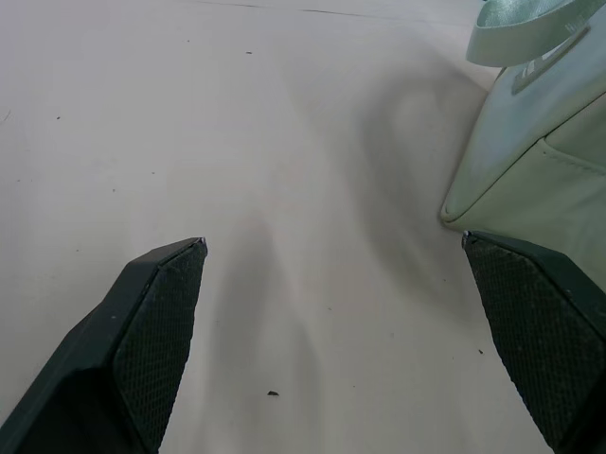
If I'm looking through this camera, how far away is the spot at pixel (307,251)? Use metres. Leave out the unit. 0.16
If I'm looking through this camera, how far away is the spot at pixel (525,176)? Use metres. Leave out the unit. 0.16
If I'm looking through this camera, how far away is the spot at pixel (132,367)? Use metres. Leave out the unit. 0.06
If I'm looking through this camera, how far away is the spot at pixel (239,322)? Use metres. Leave out the unit. 0.13
If I'm looking through this camera, how far away is the spot at pixel (423,91)? Use metres. Leave out the unit. 0.27
If I'm looking through this camera, how far away is the spot at pixel (123,222)? Use metres. Leave out the unit. 0.14
